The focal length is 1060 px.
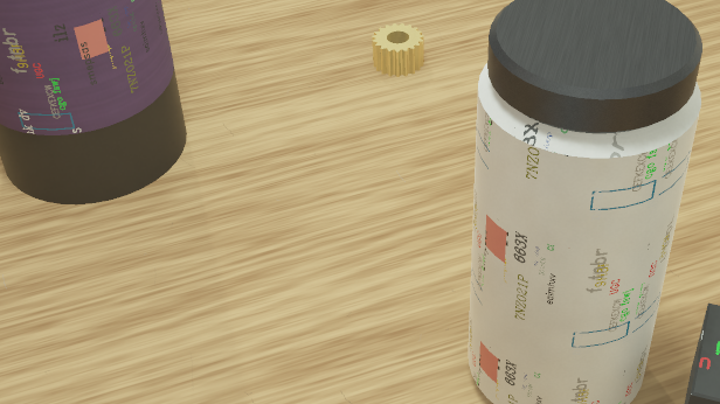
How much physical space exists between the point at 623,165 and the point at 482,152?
0.05 meters

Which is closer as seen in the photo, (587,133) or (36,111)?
(587,133)

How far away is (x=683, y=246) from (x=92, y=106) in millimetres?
257

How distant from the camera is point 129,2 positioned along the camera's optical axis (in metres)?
0.44

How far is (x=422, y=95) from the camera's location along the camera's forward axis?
1.767 ft

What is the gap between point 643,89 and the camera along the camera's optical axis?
28.4 centimetres

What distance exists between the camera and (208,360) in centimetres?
41.4

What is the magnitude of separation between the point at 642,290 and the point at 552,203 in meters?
0.05

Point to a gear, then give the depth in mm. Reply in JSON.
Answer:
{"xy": [397, 49], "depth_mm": 542}

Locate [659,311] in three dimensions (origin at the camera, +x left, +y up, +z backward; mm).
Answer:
(-119, -44, -422)

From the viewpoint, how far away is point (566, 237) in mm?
314

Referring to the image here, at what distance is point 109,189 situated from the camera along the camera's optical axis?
0.48 m

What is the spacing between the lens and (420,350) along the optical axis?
16.23 inches

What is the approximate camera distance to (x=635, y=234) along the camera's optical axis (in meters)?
0.32

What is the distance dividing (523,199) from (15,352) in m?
0.22

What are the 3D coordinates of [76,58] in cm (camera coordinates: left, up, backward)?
(11.6, 5.9, -43.8)

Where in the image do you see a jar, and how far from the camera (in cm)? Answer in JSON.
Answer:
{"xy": [576, 195], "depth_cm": 30.3}
